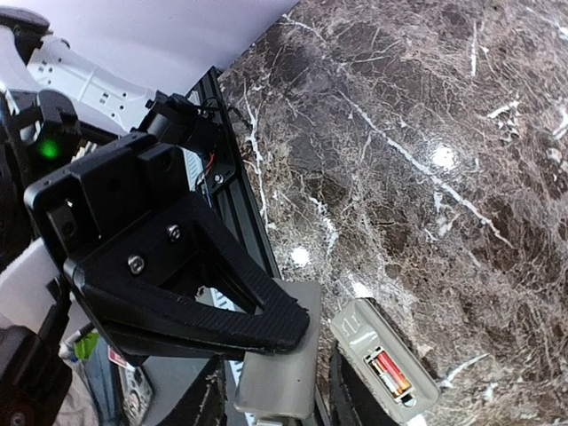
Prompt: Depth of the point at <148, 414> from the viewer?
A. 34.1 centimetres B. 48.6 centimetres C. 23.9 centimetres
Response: B. 48.6 centimetres

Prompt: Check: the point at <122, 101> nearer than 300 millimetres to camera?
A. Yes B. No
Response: B. No

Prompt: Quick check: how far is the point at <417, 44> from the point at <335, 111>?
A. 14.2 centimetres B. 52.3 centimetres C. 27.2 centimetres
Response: A. 14.2 centimetres

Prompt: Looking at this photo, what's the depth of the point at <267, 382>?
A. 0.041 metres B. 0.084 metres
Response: B. 0.084 metres

